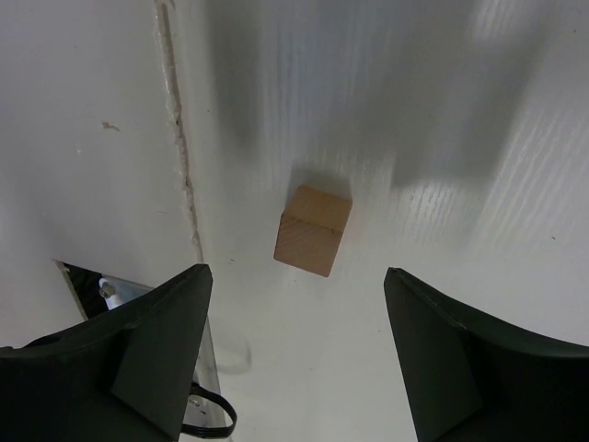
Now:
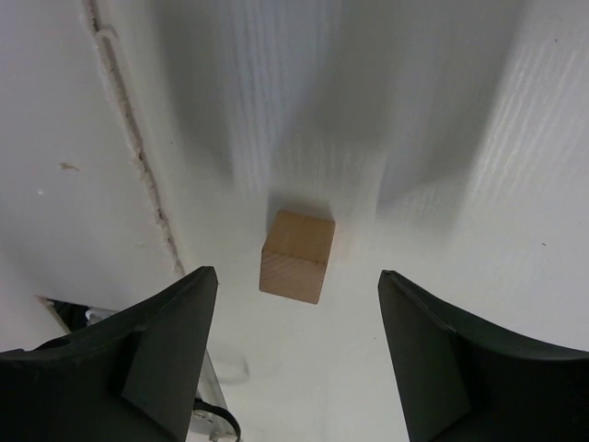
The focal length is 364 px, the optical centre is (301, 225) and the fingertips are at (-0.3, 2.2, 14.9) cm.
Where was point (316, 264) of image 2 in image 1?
[332, 233]
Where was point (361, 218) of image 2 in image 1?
[376, 202]
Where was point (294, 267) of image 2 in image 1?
[311, 234]
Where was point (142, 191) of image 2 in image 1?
[174, 155]
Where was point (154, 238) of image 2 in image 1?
[178, 204]
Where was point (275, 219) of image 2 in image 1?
[295, 193]
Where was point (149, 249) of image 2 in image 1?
[171, 215]
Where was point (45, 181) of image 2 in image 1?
[84, 139]
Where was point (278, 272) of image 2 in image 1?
[294, 238]
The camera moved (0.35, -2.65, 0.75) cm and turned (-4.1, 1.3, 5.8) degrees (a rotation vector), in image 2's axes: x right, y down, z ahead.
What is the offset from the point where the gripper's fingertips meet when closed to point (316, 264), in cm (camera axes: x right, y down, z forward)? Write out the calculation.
Same point in image 1: (332, 233)
Lens distortion: small
Corrected for the turn = (332, 233) rotated by (4.1, -1.3, -5.8) degrees = (323, 204)
Parallax in y = 204 − 264 = -60 px
Pixels from centre = 204 − 225 = -21 px
Depth = (focal length × move down − pixels from centre × move ahead) ÷ parallax = (364 × (-2.65) − (-21) × 0.75) ÷ (-60) = (-964.6 − (-15.75)) ÷ (-60) = -948.85 ÷ (-60) = 15.8 cm
Right of the camera = (x − centre x) × depth ÷ focal length = (316 − 301) × 15.8 ÷ 364 = 0.7 cm
Down from the camera = (y − centre y) × depth ÷ focal length = (264 − 225) × 15.8 ÷ 364 = 1.7 cm
From the fingertips = (right, down, depth) − fingertips = (0.7, 1.7, 15.8) − (-0.3, 2.2, 14.9) = (1.0, -0.5, 0.9) cm
Is that point where the fingertips would close? maybe
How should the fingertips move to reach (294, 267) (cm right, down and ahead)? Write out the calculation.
Same point in image 1: (311, 234)
Lens distortion: small
Corrected for the turn = (311, 234) rotated by (4.1, -1.3, -5.8) degrees = (302, 207)
Parallax in y = 207 − 267 = -60 px
Pixels from centre = 207 − 225 = -18 px
Depth = (focal length × move down − pixels from centre × move ahead) ÷ parallax = (364 × (-2.65) − (-18) × 0.75) ÷ (-60) = (-964.6 − (-13.5)) ÷ (-60) = -951.1 ÷ (-60) = 15.9 cm
Right of the camera = (x − centre x) × depth ÷ focal length = (294 − 301) × 15.9 ÷ 364 = -0.3 cm
Down from the camera = (y − centre y) × depth ÷ focal length = (267 − 225) × 15.9 ÷ 364 = 1.8 cm
From the fingertips = (right, down, depth) − fingertips = (-0.3, 1.8, 15.9) − (-0.3, 2.2, 14.9) = (0.0, -0.4, 1.0) cm
Is that point where the fingertips would close? maybe
